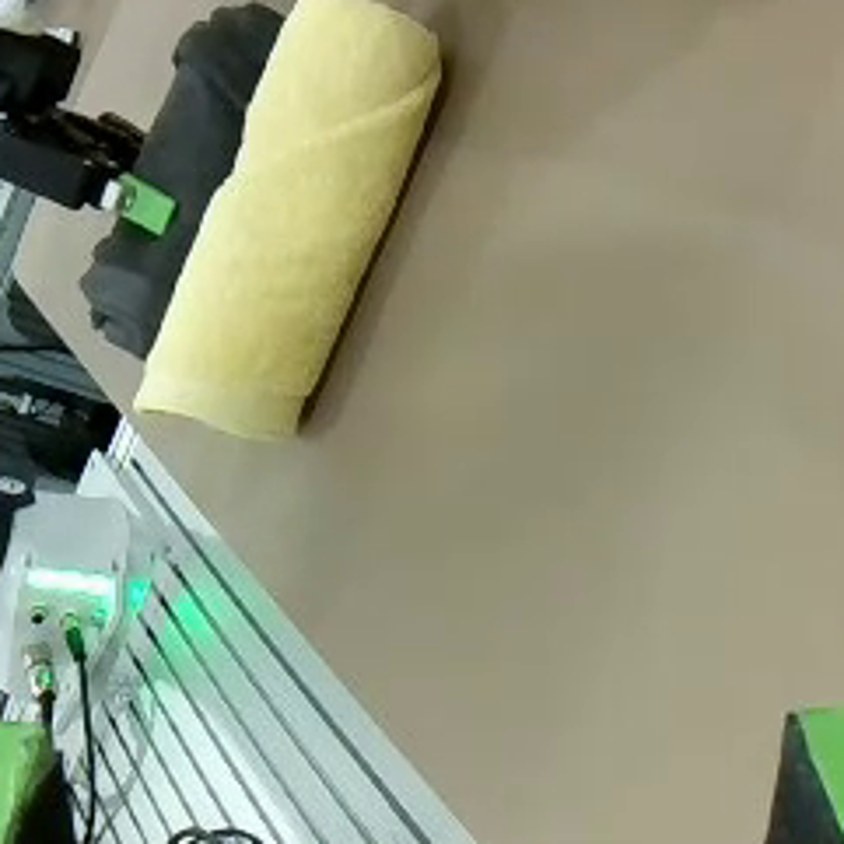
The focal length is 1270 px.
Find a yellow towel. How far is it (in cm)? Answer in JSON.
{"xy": [341, 110], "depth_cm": 55.7}
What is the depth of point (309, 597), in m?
0.563
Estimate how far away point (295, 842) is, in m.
0.773
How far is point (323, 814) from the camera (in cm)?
75.4
